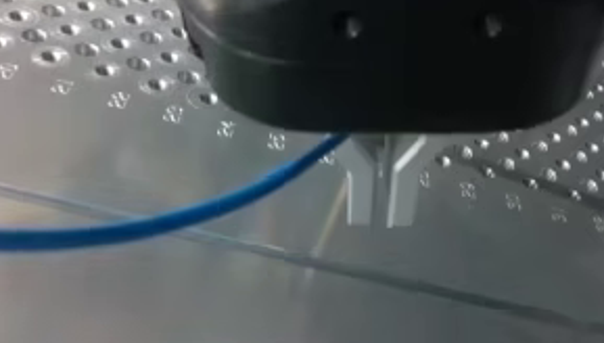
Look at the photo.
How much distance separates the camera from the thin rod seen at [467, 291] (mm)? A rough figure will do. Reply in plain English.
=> 213mm.
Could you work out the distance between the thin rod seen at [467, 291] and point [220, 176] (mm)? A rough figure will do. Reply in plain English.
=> I'd say 94mm.
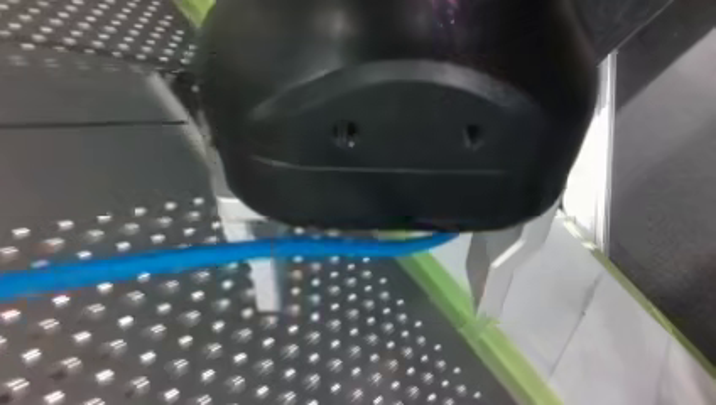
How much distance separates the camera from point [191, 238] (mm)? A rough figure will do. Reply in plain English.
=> 274mm.
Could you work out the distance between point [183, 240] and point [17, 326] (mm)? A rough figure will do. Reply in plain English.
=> I'd say 86mm.
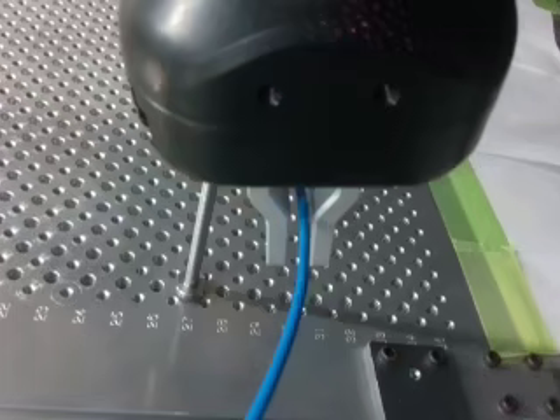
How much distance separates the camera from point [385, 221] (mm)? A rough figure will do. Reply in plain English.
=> 404mm.
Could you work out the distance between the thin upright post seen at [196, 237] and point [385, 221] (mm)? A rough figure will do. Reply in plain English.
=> I'd say 174mm.
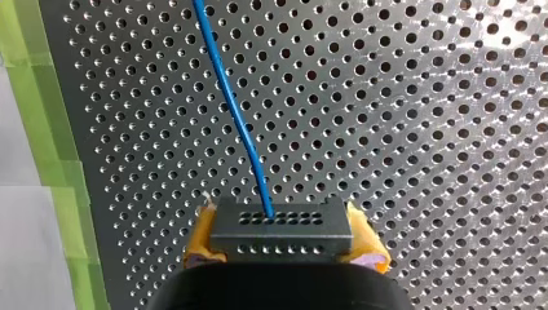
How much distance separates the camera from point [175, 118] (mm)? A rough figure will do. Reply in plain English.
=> 357mm.
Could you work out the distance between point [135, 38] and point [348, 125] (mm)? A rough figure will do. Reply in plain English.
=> I'd say 201mm.
